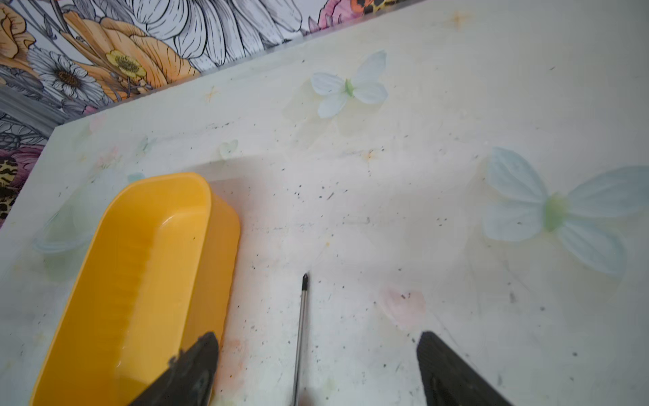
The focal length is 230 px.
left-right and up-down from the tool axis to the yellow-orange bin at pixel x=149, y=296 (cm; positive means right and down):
-20.8, 12.7
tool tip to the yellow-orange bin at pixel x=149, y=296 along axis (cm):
14.9
